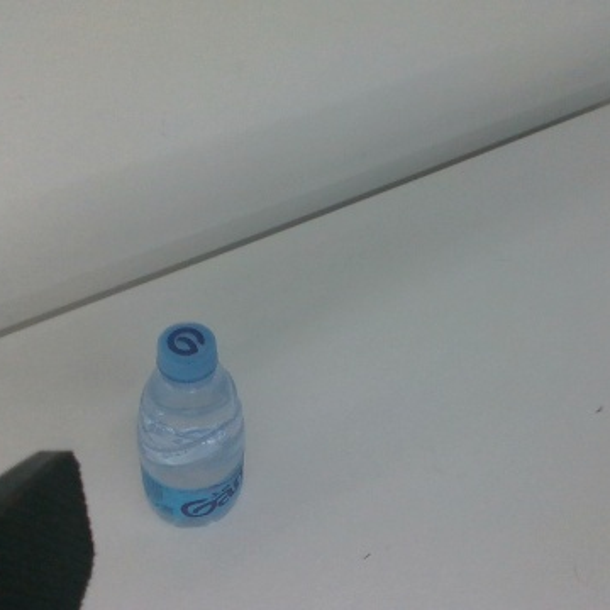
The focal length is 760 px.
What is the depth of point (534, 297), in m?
0.70
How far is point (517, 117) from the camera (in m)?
0.92
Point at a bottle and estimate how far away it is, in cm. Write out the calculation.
Location: (190, 431)
Edges: (139, 424), (243, 424)
Apparent span = 243 - 139 = 104 px
Physical span ≈ 6.1 cm
Distance from the camera = focal length × physical span / apparent span = 760 × 6.1 / 104 = 44.6 cm
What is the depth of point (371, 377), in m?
0.62
